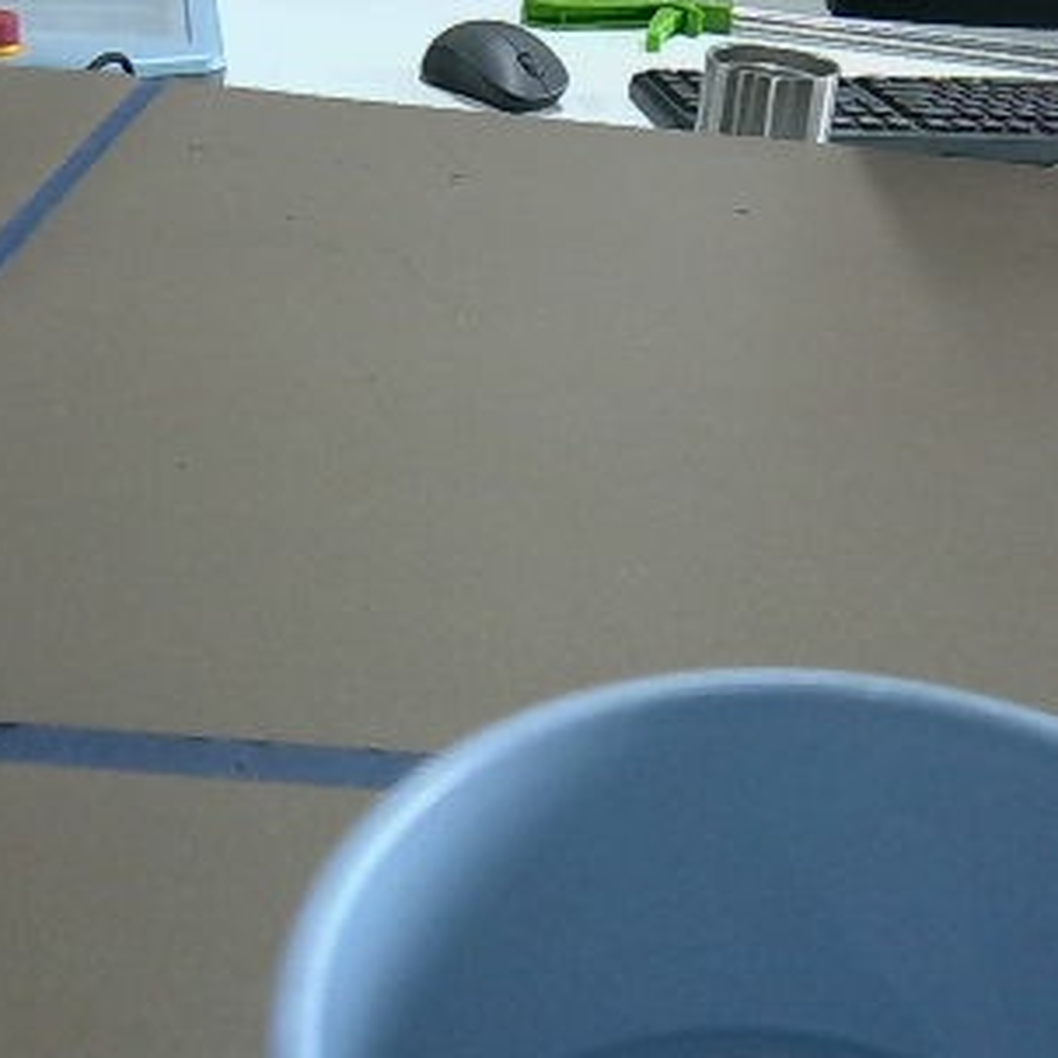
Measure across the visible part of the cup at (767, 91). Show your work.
True size ≈ 5.4 cm
Edges: (703, 86), (832, 97)
Size in pixels = √((832 - 703)² + (97 - 86)²) = 129 px
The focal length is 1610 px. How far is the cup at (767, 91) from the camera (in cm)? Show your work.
Distance = focal length × true size / size in pixels = 1610 × 5.4 / 129 = 67.4 cm
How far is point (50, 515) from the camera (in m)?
0.346
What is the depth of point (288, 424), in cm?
39.5
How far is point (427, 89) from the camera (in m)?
1.021
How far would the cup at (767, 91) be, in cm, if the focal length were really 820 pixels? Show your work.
Distance = focal length × true size / size in pixels = 820 × 5.4 / 129 = 34.3 cm
